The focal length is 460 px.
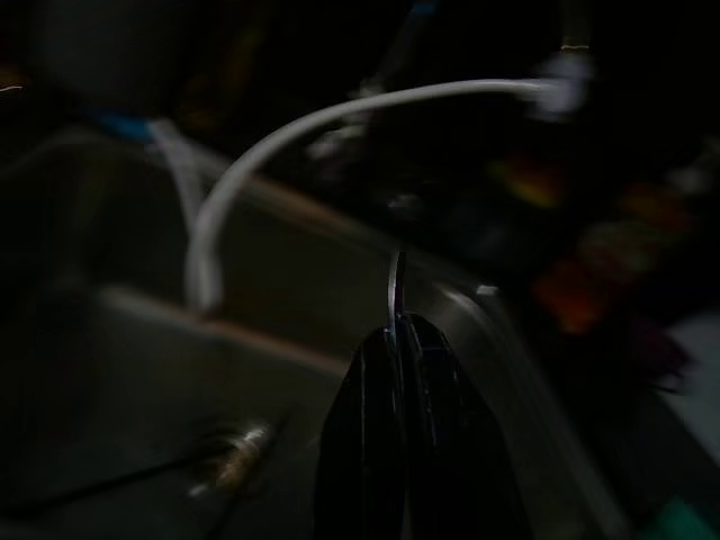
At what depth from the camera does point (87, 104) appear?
0.416m

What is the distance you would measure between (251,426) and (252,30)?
422 mm

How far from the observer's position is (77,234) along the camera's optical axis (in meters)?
0.457

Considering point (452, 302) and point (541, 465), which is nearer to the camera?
point (541, 465)

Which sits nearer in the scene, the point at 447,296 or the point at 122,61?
the point at 122,61

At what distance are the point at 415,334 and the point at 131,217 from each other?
0.446 meters

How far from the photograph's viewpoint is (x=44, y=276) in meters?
0.460

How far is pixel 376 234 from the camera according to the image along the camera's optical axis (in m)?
0.530

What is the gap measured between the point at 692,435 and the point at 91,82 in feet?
2.447

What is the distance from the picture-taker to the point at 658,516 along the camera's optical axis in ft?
1.072

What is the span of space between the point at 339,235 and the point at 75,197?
262mm

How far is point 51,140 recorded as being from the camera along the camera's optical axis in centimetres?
37.4

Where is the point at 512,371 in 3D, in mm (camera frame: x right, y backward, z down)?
(160, -478, 119)

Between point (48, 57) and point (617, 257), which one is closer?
point (48, 57)

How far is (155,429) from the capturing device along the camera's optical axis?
1.515 ft

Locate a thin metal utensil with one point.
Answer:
[394,288]

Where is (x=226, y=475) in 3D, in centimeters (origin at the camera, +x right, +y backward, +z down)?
(-14.2, -46.9, 22.5)

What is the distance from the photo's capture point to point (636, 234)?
543 millimetres
